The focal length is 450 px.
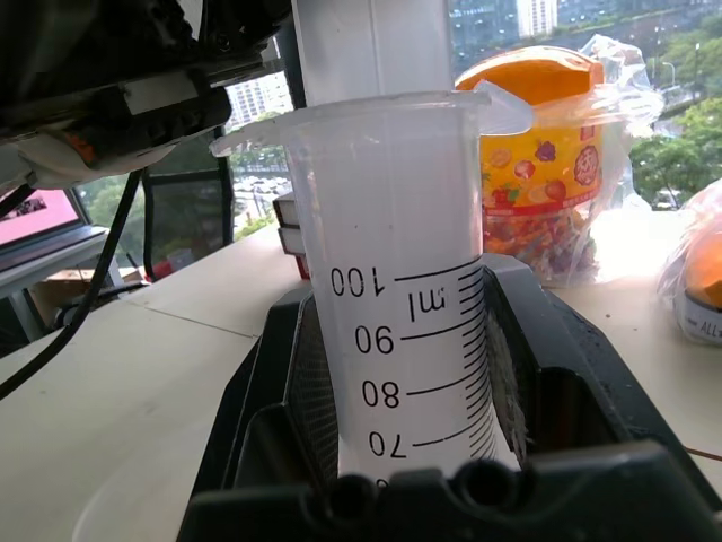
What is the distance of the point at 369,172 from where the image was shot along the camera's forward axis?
7.2cm

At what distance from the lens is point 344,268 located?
0.076 meters

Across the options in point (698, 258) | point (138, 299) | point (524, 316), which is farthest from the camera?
point (138, 299)

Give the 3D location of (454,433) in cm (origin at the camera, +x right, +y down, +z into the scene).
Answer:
(1.9, 3.0, 8.3)

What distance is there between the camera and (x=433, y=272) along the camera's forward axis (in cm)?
7.5

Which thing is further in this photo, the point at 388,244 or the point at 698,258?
the point at 698,258

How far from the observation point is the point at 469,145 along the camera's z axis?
0.255ft

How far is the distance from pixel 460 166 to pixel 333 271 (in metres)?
0.028

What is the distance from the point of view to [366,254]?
0.075 meters

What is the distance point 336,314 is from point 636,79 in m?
0.470

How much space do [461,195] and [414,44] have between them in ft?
0.086

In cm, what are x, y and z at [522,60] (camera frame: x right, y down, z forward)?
(16.5, -20.7, 43.1)

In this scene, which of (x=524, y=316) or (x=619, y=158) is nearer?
(x=524, y=316)

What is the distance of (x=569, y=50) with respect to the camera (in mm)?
426

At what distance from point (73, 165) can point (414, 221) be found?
5.59 inches

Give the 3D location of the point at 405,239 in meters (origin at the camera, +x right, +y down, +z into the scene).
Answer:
(0.008, -0.005, 0.074)

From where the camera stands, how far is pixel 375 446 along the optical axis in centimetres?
8.5

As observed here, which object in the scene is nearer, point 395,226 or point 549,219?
point 395,226

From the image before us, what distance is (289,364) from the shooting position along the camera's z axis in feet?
0.238

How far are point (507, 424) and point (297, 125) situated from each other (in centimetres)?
6.2

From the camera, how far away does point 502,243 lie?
1.553 ft

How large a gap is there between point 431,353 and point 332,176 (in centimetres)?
3.5

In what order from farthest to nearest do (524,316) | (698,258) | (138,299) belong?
(138,299), (698,258), (524,316)
